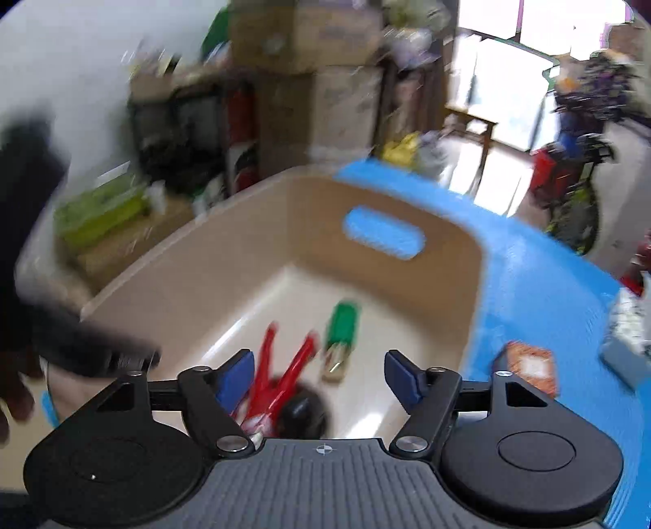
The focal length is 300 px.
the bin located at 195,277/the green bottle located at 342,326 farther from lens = the green bottle
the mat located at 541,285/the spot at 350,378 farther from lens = the mat located at 541,285
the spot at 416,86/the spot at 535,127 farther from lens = the spot at 535,127
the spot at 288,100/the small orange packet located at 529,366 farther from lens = the spot at 288,100
